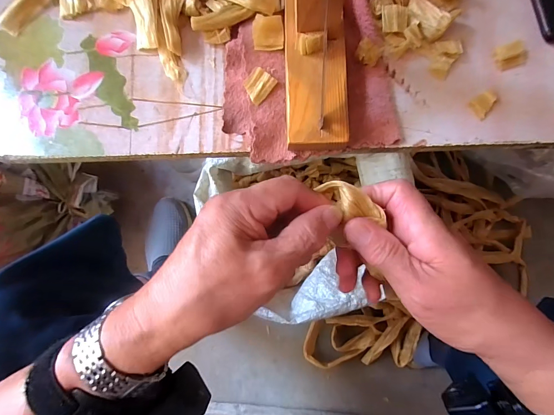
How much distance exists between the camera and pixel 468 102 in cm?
25.9

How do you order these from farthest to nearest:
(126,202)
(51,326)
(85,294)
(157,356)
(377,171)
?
(126,202) → (377,171) → (85,294) → (51,326) → (157,356)

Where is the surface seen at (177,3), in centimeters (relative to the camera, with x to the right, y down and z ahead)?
(-8.1, -16.7, 25.8)

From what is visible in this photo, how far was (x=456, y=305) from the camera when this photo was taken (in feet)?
0.613

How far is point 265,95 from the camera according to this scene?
0.848 ft

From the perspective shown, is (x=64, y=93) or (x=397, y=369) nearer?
(x=64, y=93)

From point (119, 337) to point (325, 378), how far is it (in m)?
0.603

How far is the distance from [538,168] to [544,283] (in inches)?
12.95

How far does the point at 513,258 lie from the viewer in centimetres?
67.2

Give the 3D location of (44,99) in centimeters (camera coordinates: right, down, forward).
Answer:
(-19.9, -9.3, 27.0)

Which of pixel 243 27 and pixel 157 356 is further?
pixel 243 27

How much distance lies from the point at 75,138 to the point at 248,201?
0.177 metres

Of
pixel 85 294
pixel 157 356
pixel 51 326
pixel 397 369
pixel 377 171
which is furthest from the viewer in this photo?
pixel 397 369

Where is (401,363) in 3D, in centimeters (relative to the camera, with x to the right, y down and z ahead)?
(25.1, 31.4, 63.8)

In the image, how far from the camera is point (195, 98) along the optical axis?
0.875ft

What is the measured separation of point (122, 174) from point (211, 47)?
544 millimetres

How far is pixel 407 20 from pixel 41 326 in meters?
0.385

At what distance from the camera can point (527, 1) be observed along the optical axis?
0.880 ft

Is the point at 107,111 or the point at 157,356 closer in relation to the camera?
the point at 157,356

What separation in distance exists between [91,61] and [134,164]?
494 mm

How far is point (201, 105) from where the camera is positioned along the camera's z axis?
266mm

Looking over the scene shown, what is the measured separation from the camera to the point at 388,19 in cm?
26.1

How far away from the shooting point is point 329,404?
0.656 meters
